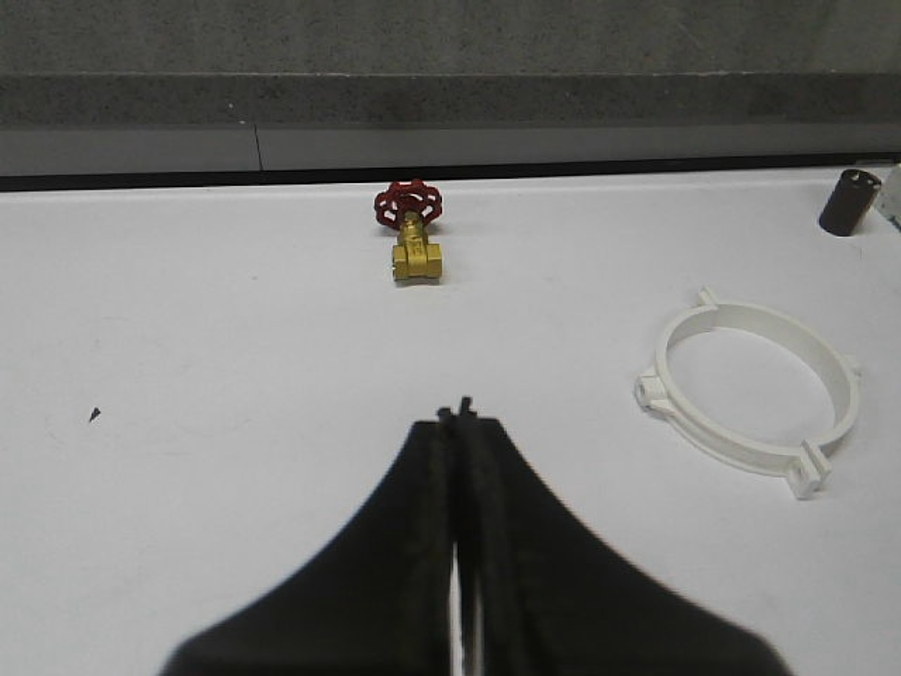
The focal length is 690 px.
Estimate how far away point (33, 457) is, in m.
0.378
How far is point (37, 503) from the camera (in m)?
0.358
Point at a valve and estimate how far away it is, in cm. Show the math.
Position in the image: (408, 207)
Edge pixels: (408, 183), (408, 278)
Apparent size = 278 - 183 = 95 px
Actual size ≈ 7.3 cm
Distance from the camera = focal length * actual size / apparent size = 690 * 7.3 / 95 = 53.0 cm
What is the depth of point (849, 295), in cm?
51.9
